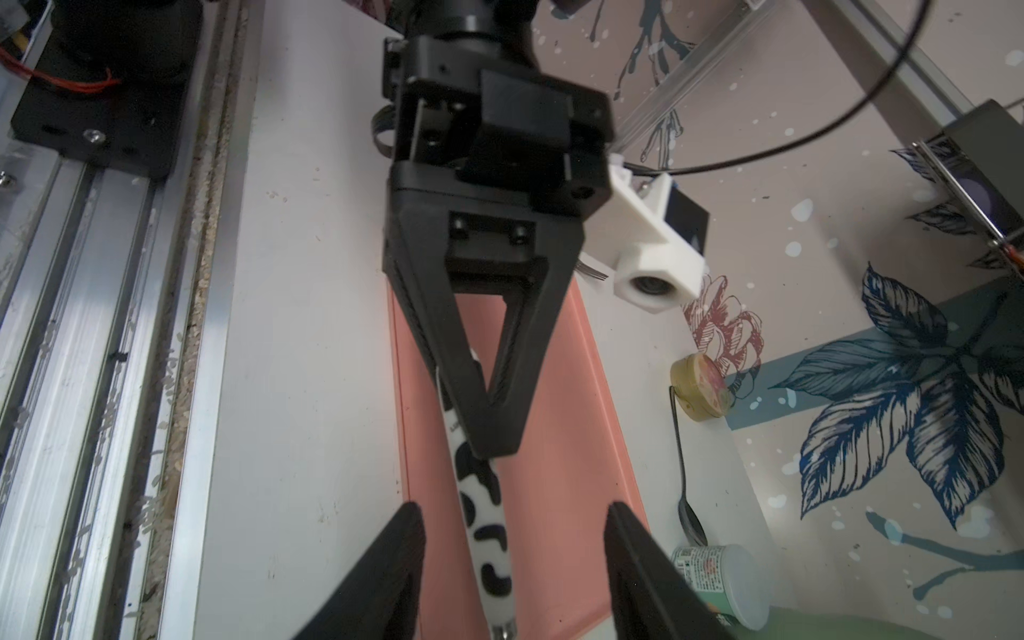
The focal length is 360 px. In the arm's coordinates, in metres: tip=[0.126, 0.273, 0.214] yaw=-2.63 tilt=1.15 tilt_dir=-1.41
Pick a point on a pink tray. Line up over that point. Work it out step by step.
Pink tray: at (567, 474)
Spot straight below the gripper: (478, 526)
Error right in the image ≈ 0.218 m
Error up in the image ≈ 0.066 m
Image right, in the arm's axes = (cos(yaw), sin(yaw)) = (cos(-2.63), sin(-2.63)) = (-0.872, -0.490)
Image up, in the arm's axes = (-sin(yaw), cos(yaw)) = (0.490, -0.872)
Move = error right × image right + error up × image up = 0.218 × (-0.872, -0.490) + 0.066 × (0.490, -0.872) = (-0.158, -0.164) m
New position = tip + move = (0.126, 0.273) + (-0.158, -0.164) = (-0.032, 0.109) m
Length of the move = √((-0.158)² + (-0.164)²) = 0.228 m
Lined up before the move (within 0.02 m)? 0.228 ≥ 0.02, so no
